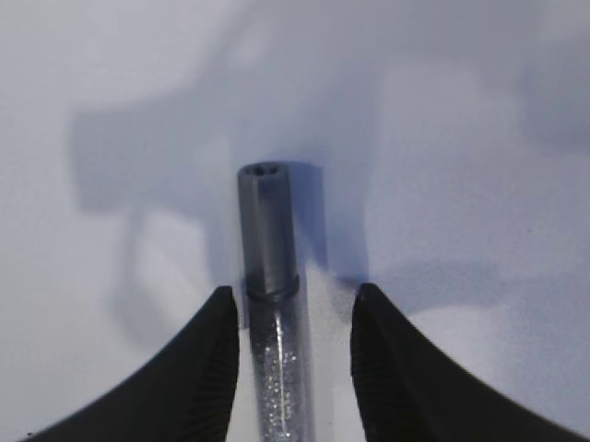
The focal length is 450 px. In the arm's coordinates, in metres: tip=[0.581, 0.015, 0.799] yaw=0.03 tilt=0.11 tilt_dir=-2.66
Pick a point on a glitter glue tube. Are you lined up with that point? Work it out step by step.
Glitter glue tube: at (274, 314)
Where the gripper would land: (292, 298)
Offset right in the picture ≈ -0.003 m
Offset up in the picture ≈ 0.005 m, ignoring height (the point only appears below the landing spot because of the viewpoint)
Picture right, in the arm's axes = (cos(yaw), sin(yaw)) = (cos(0.03), sin(0.03)) = (1.000, 0.030)
Picture up, in the arm's axes = (-sin(yaw), cos(yaw)) = (-0.030, 1.000)
Move = offset right × picture right + offset up × picture up = -0.003 × (1.000, 0.030) + 0.005 × (-0.030, 1.000) = (-0.003, 0.005) m
Goal = tip + move = (0.581, 0.015) + (-0.003, 0.005) = (0.578, 0.020) m
Distance to move = √((-0.003)² + 0.005²) = 0.006 m
Lined up (within 0.02 m)? 0.006 < 0.02, so yes
